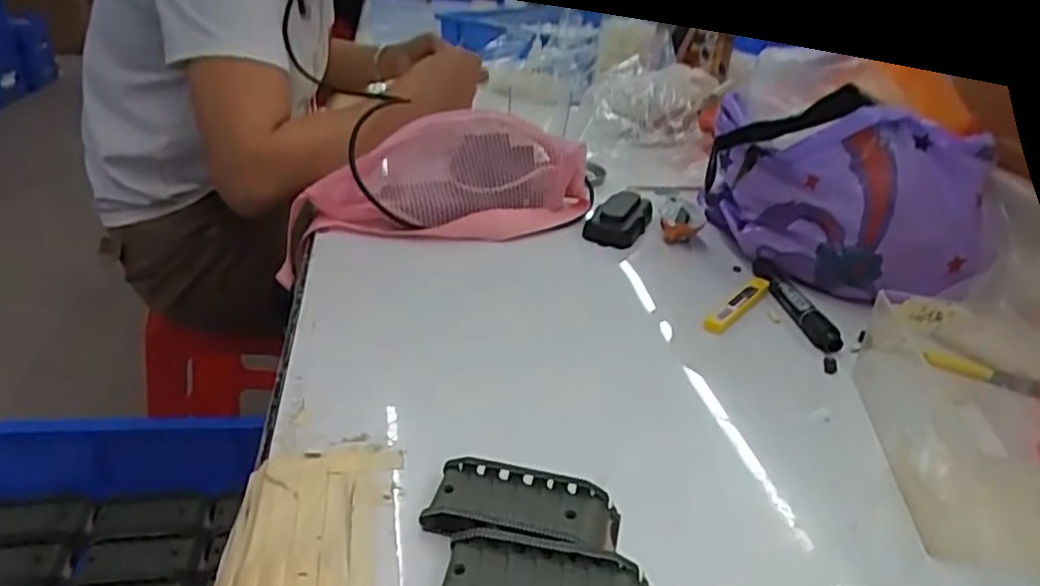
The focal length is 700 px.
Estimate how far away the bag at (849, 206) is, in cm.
61.5
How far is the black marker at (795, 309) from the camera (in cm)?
60.0
